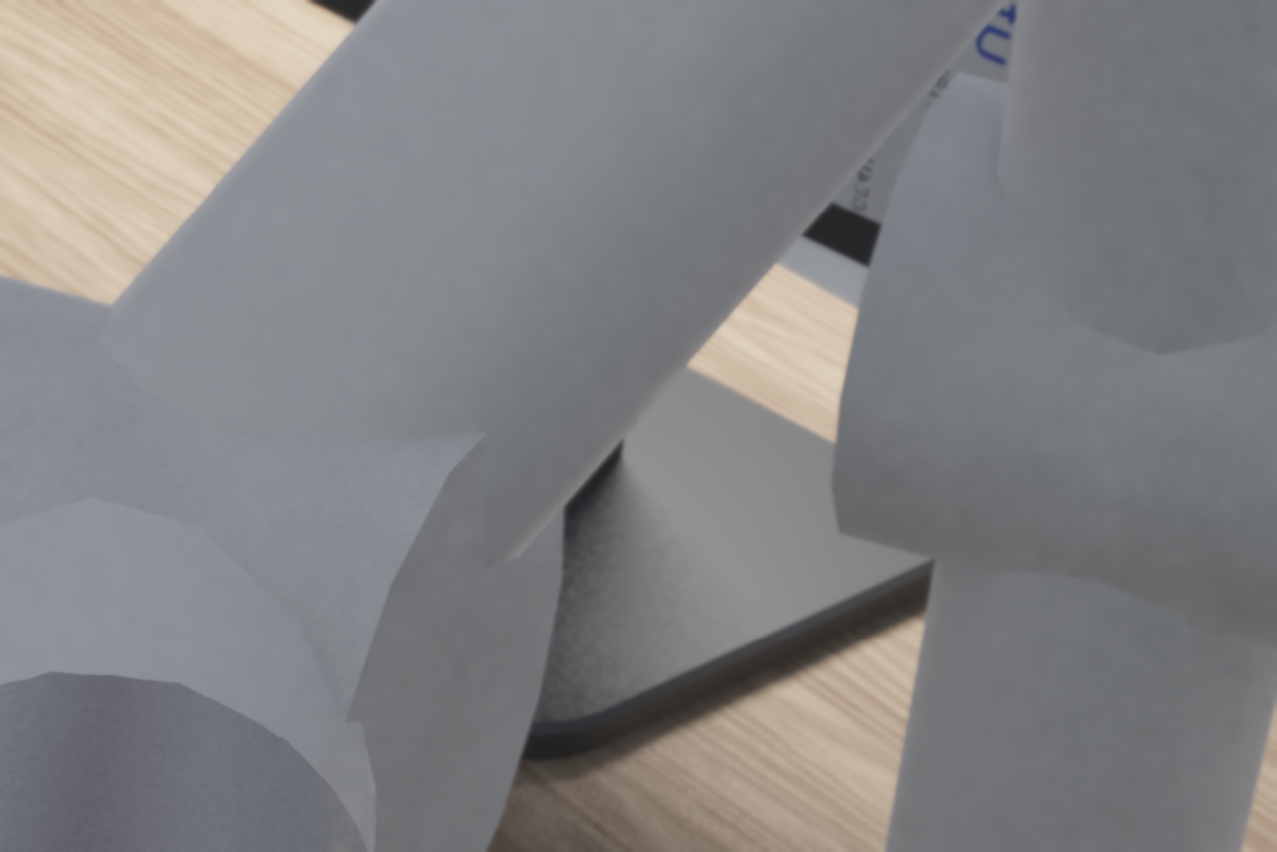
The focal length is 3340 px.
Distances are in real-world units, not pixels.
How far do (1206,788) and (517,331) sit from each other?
0.632ft

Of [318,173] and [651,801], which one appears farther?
[651,801]

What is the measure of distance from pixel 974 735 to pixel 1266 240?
10.6 centimetres

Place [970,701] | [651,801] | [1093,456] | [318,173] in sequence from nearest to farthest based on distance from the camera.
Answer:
[318,173]
[1093,456]
[970,701]
[651,801]

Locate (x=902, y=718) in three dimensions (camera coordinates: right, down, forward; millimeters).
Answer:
(60, 67, 763)

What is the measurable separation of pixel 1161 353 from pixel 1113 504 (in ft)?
0.083

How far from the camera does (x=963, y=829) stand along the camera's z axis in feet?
1.833

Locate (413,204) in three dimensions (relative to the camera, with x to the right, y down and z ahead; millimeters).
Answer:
(-27, -27, 404)

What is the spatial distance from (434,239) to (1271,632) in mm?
180

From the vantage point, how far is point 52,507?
0.400 meters

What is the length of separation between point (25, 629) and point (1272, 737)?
0.460 m

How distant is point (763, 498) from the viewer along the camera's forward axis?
82.9 cm

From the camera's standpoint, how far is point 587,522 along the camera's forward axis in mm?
808

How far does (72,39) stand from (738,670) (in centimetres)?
41.6

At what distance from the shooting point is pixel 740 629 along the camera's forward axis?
77.1 centimetres

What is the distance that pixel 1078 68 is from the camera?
1.593 ft

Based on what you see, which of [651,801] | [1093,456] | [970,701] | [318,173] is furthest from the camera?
[651,801]

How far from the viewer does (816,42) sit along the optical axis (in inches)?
16.05

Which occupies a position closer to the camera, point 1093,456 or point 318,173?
point 318,173

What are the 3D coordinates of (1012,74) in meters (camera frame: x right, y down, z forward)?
(0.057, -0.053, 0.507)

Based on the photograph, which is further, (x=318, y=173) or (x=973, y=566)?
(x=973, y=566)

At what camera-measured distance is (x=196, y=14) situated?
3.636 feet

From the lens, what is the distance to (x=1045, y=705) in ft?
1.775
